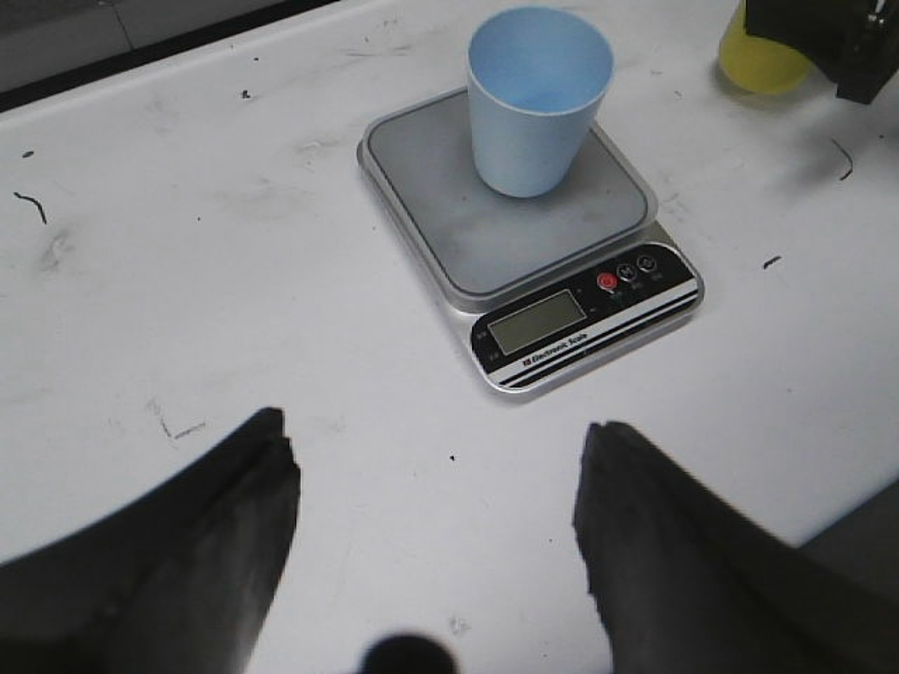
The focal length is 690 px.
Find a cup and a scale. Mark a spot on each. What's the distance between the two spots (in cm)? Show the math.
Cup: at (541, 63), depth ≈ 38.6 cm
Scale: at (554, 281), depth ≈ 40.3 cm
Offset in the image plane ≈ 12.1 cm
Depth offset = 40.3 − 38.6 = 1.7 cm
Total distance = √(offset in the image plane² + depth offset²) = √(12.1² + 1.7²) = 12.2 cm
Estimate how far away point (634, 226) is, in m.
0.409
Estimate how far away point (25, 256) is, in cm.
42.4
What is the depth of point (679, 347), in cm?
41.0
